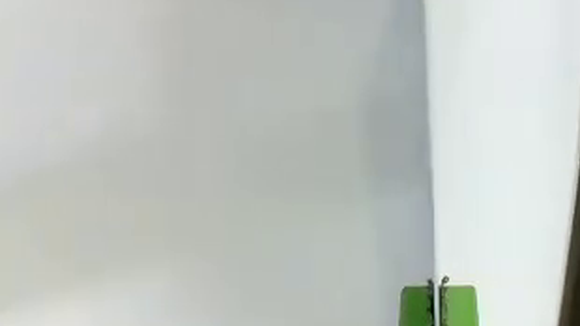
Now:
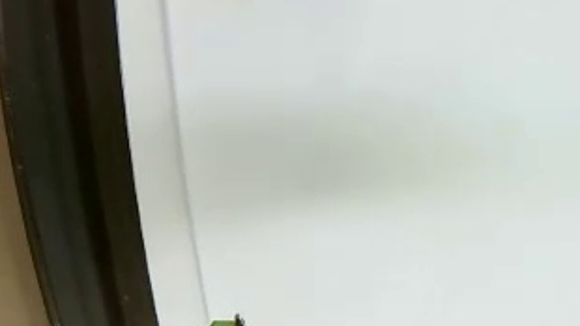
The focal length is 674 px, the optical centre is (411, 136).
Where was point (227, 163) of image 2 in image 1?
[37, 191]
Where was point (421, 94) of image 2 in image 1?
[238, 80]
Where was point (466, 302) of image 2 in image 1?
[327, 296]
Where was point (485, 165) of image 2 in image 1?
[320, 147]
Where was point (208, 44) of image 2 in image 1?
out of view
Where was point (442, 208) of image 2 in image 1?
[281, 201]
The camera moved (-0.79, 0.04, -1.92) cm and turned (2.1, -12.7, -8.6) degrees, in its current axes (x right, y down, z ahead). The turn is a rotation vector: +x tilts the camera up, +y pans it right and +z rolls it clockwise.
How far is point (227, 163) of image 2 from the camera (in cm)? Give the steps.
In image 1: (37, 191)
Lens distortion: too large to triangulate
Estimated depth ≈ 19.5 cm
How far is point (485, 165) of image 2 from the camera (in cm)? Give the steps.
In image 1: (320, 147)
Lens distortion: small
Without the rotation = (320, 147) rotated by (-2.1, 12.7, 8.6) degrees = (467, 169)
Shift in x = 467 - 485 = -18 px
Pixels from centre = 467 - 411 = 56 px
Depth = (focal length × move right - pixels from centre × move ahead) / shift = (674 × (-0.79) - 56 × (-1.92)) / (-18) = (-532.46 - (-107.52)) / (-18) = -424.94 / (-18) = 23.6 cm
